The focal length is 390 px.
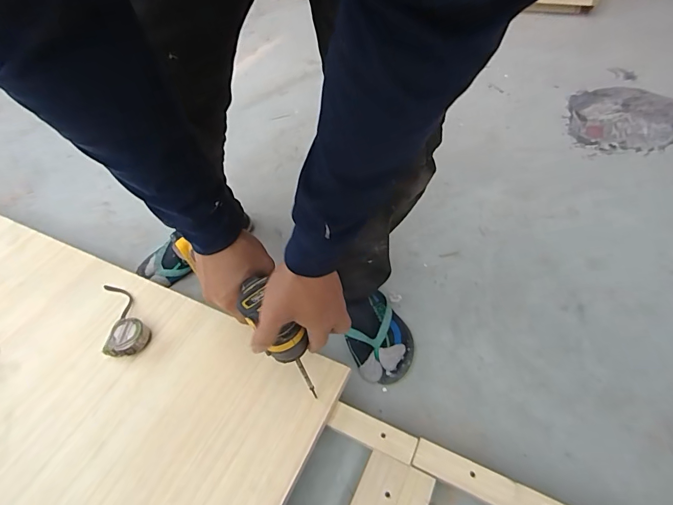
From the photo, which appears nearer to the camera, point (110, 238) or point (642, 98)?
point (110, 238)

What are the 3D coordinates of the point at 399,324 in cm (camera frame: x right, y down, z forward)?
(11.7, 13.2, 72.2)

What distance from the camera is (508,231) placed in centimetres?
85.1

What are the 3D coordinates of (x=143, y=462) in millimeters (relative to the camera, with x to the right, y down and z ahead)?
(-271, 296, 560)

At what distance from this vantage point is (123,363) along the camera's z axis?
2.175 feet

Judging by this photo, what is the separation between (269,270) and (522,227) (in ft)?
2.04

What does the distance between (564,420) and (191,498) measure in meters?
0.55

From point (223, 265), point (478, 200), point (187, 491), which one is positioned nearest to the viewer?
point (223, 265)

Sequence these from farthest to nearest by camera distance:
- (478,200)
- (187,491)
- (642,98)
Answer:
(642,98) > (478,200) > (187,491)

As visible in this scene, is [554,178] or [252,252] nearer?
[252,252]

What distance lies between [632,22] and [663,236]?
1.33 m

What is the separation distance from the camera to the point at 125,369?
0.66 m

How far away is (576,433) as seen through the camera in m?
0.59

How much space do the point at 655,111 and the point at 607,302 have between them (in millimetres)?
709

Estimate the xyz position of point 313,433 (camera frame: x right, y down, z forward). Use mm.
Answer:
(-32, 257, 559)

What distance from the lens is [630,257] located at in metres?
0.78

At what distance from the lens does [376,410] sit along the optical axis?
0.65 m

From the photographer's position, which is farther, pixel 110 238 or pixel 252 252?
pixel 110 238

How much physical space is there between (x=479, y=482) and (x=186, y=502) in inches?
15.16

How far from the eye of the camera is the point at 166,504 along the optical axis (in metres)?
0.52

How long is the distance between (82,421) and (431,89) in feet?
2.21

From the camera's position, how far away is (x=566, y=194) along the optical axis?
2.986 feet

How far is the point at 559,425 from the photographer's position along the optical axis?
1.963ft
